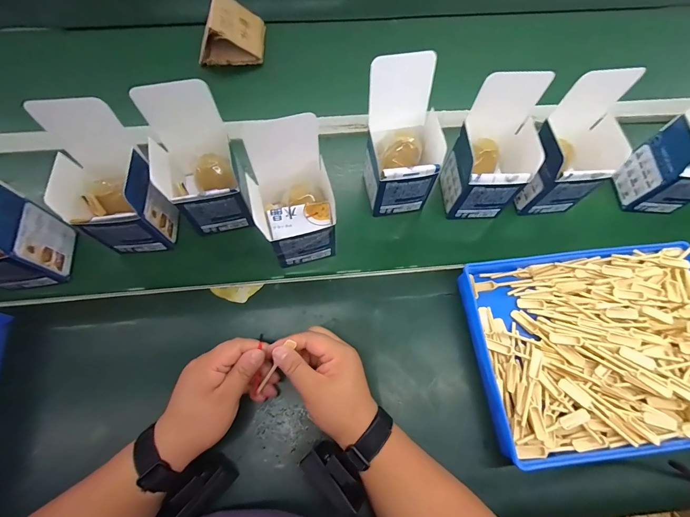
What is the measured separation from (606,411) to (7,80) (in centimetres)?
100.1

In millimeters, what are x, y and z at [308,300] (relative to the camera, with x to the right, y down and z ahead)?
(-49, 58, 435)

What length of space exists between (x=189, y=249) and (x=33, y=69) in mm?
511

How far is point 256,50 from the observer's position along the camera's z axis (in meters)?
0.608

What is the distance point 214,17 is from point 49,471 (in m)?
0.712

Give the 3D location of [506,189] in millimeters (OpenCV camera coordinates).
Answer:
(217, -92, 429)

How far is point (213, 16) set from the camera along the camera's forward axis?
554 millimetres

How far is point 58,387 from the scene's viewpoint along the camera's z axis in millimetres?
405

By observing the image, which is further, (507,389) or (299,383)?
(507,389)

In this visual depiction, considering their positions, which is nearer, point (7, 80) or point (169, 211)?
point (169, 211)

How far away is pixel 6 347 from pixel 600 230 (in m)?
0.841

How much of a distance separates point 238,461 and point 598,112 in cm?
61.9

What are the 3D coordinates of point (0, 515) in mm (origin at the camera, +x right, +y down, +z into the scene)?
(-392, 293, 364)

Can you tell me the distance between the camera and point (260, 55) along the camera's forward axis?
61.1 cm

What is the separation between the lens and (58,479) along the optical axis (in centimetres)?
39.0

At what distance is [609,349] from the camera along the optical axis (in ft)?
1.250

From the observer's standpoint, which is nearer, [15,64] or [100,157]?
[100,157]

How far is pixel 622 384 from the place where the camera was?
366 mm

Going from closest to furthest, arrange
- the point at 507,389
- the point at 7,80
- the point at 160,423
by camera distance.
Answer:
the point at 160,423, the point at 507,389, the point at 7,80

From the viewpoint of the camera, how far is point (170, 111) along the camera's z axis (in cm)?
36.6

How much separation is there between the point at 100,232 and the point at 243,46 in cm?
41.8

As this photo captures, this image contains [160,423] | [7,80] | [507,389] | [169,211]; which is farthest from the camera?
[7,80]

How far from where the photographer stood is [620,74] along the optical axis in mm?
373
